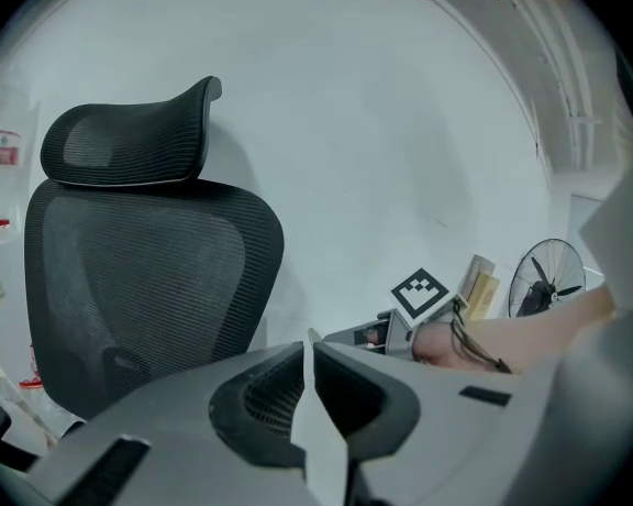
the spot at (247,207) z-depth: 0.17 m
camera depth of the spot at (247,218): 0.17 m
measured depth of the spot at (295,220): 0.30 m
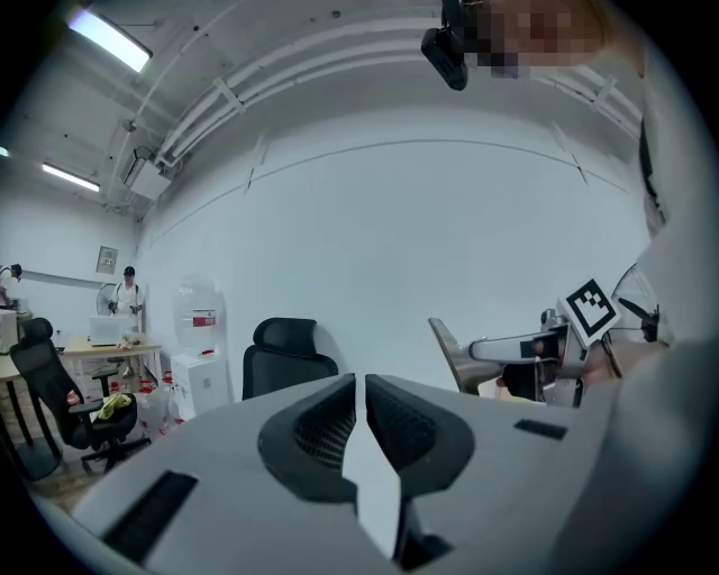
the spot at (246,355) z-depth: 0.78 m
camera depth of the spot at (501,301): 0.60 m
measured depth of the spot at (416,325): 0.69 m
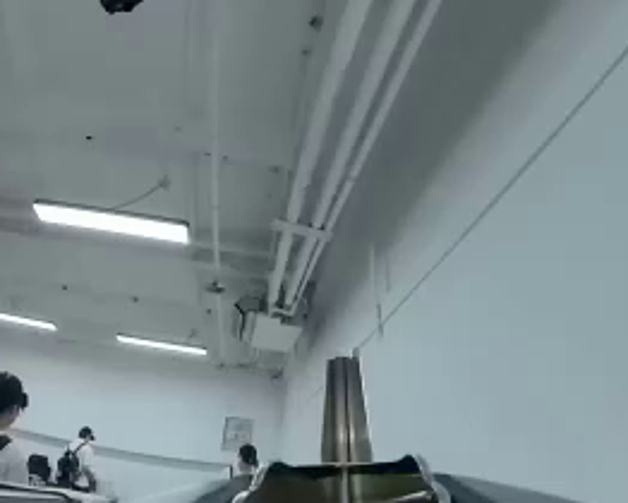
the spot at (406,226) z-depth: 1.89 m
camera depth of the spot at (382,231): 2.27 m
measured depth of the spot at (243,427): 6.00 m
